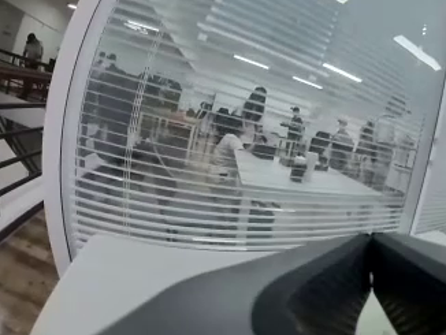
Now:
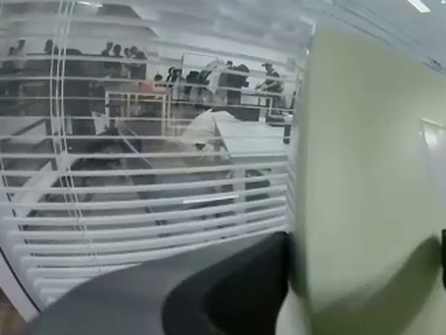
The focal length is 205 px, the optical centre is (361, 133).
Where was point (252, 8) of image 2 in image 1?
[259, 90]
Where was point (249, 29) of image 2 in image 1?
[257, 102]
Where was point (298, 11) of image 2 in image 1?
[289, 92]
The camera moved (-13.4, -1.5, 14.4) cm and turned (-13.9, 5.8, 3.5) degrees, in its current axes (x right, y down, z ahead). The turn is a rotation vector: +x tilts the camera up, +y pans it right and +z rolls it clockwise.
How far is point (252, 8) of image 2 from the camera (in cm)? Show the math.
Match in image 1: (259, 90)
Lens distortion: too large to triangulate
Depth by eye ≈ 22.8 cm
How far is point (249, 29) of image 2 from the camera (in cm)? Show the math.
Match in image 1: (257, 102)
Lens distortion: too large to triangulate
Depth by eye ≈ 23.5 cm
